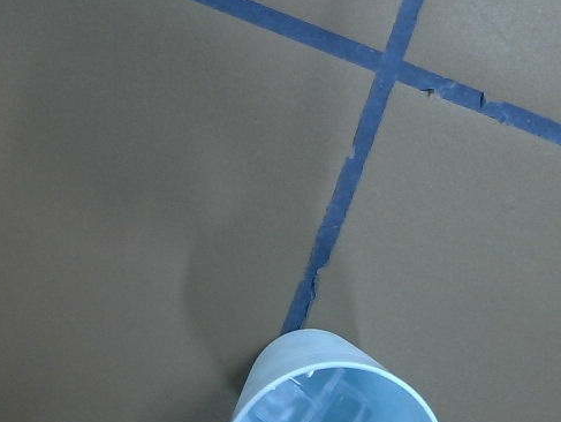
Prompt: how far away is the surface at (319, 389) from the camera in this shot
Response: 250 millimetres

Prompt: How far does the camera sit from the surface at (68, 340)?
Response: 249 millimetres

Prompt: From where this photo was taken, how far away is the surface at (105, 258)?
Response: 248 millimetres

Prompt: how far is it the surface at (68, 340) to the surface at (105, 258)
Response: 41 millimetres

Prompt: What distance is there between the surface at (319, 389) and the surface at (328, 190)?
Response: 93 millimetres

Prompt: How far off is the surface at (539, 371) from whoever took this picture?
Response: 260 millimetres

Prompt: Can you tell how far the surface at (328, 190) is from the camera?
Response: 252 millimetres

